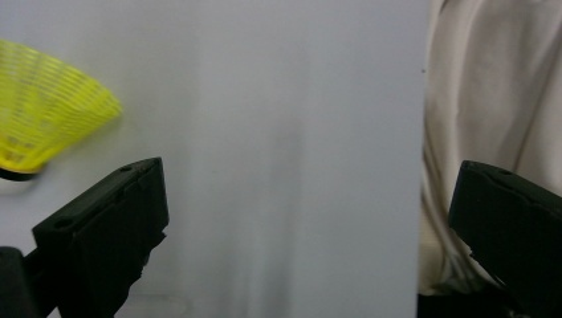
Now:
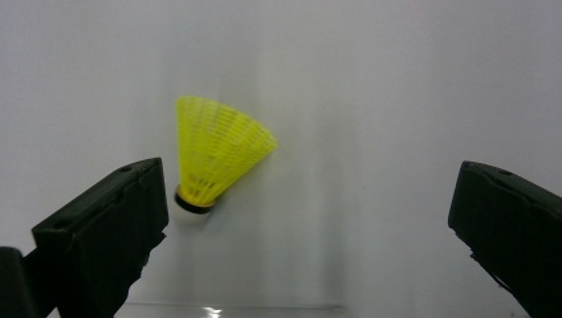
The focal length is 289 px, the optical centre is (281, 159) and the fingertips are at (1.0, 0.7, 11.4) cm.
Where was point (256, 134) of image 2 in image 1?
[105, 103]
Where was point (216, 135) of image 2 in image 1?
[55, 97]
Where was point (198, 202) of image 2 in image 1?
[16, 168]
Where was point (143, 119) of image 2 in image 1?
out of view
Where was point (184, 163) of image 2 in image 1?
[4, 125]
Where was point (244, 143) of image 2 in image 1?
[90, 110]
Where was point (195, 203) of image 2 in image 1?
[12, 168]
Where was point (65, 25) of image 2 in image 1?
out of view
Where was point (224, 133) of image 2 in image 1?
[66, 96]
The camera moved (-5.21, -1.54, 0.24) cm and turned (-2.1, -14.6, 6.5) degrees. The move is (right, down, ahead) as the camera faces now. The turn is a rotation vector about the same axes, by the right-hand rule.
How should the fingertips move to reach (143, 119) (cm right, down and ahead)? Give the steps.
Same point in image 1: out of view, so can't triangulate
Depth: about 21.3 cm
Right of the camera = (x - centre x) * depth / focal length = (143 - 281) * 21.3 / 289 = -10.2 cm
Down from the camera = (y - centre y) * depth / focal length = (119 - 159) * 21.3 / 289 = -2.9 cm
Offset = (right, down, depth) - fingertips = (-10.2, -2.9, 21.3) - (1.0, 0.7, 11.4) = (-11.2, -3.6, 9.9) cm
Is that point where the fingertips would close? no
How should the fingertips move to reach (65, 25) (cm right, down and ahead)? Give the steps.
Same point in image 1: out of view, so can't triangulate
Depth: about 22.3 cm
Right of the camera = (x - centre x) * depth / focal length = (65 - 281) * 22.3 / 289 = -16.7 cm
Down from the camera = (y - centre y) * depth / focal length = (25 - 159) * 22.3 / 289 = -10.3 cm
Offset = (right, down, depth) - fingertips = (-16.7, -10.3, 22.3) - (1.0, 0.7, 11.4) = (-17.7, -11.0, 10.9) cm
Is that point where the fingertips would close? no
